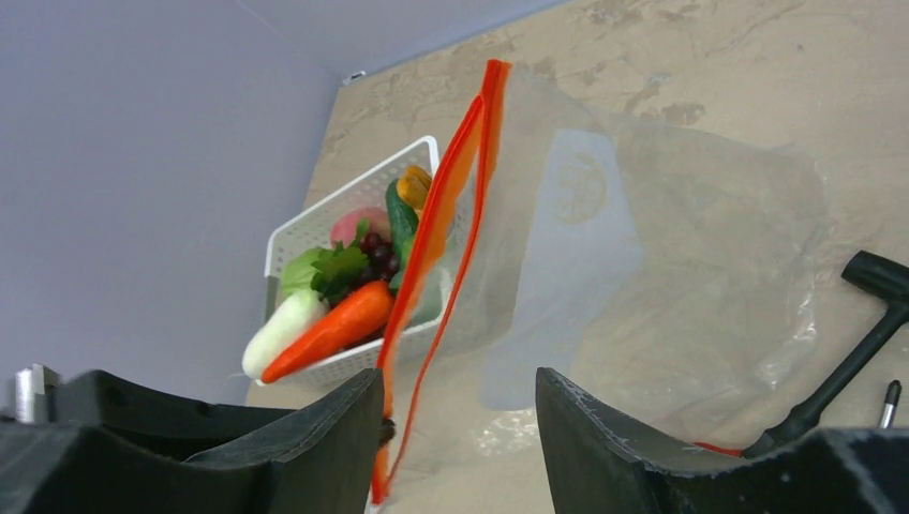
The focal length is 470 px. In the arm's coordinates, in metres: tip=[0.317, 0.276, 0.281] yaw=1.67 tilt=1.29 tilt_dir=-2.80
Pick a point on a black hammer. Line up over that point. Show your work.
Black hammer: pixel (836, 375)
Going straight down, the gripper lands at: (684, 440)
Offset right in the image ≈ 0.099 m
Offset up in the image ≈ 0.029 m
Image right, in the arm's axes = (cos(yaw), sin(yaw)) = (cos(1.67), sin(1.67)) = (-0.099, 0.995)
Image up, in the arm's axes = (-sin(yaw), cos(yaw)) = (-0.995, -0.099)
Move = offset right × image right + offset up × image up = 0.099 × (-0.099, 0.995) + 0.029 × (-0.995, -0.099) = (-0.039, 0.096) m
New position = tip + move = (0.317, 0.276) + (-0.039, 0.096) = (0.278, 0.372) m
Length of the move = √((-0.039)² + 0.096²) = 0.104 m
Lined up before moving (within 0.02 m)? 0.104 ≥ 0.02, so no
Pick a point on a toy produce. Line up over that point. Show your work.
Toy produce: pixel (343, 311)
Going straight down, the gripper lands at: (684, 440)
Offset right in the image ≈ -0.268 m
Offset up in the image ≈ 0.133 m
Image right, in the arm's axes = (cos(yaw), sin(yaw)) = (cos(1.67), sin(1.67)) = (-0.099, 0.995)
Image up, in the arm's axes = (-sin(yaw), cos(yaw)) = (-0.995, -0.099)
Move = offset right × image right + offset up × image up = -0.268 × (-0.099, 0.995) + 0.133 × (-0.995, -0.099) = (-0.106, -0.280) m
New position = tip + move = (0.317, 0.276) + (-0.106, -0.280) = (0.211, -0.004) m
Length of the move = √((-0.106)² + (-0.280)²) = 0.299 m
Lined up before moving (within 0.02 m)? 0.299 ≥ 0.02, so no
